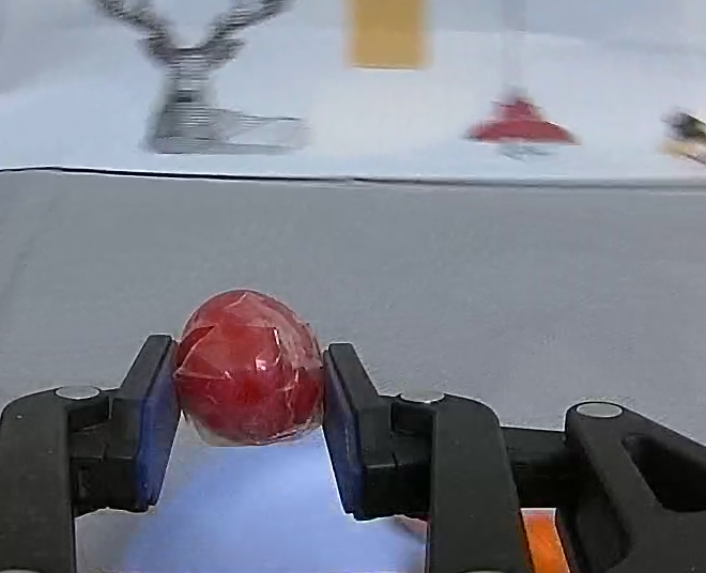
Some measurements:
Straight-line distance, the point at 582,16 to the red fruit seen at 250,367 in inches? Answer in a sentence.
The real-world distance between the point at 582,16 and the red fruit seen at 250,367 is approximately 21.1 inches.
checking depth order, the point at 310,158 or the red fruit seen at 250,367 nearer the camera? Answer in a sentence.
Of the point at 310,158 and the red fruit seen at 250,367, the camera is closer to the red fruit seen at 250,367.
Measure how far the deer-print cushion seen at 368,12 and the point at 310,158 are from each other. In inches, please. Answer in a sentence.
Measured in 3D, the distance from the deer-print cushion seen at 368,12 to the point at 310,158 is 5.3 inches.
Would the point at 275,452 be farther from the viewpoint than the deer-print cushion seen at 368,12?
No
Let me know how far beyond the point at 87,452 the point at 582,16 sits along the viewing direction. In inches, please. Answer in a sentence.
In this image, the point at 582,16 is behind the point at 87,452 by roughly 19.2 inches.
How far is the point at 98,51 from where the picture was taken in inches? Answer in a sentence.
Relative to the camera, the point at 98,51 sits at a depth of 23.7 inches.
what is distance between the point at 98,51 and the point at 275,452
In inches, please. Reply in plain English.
Straight-line distance, the point at 98,51 to the point at 275,452: 16.0 inches.
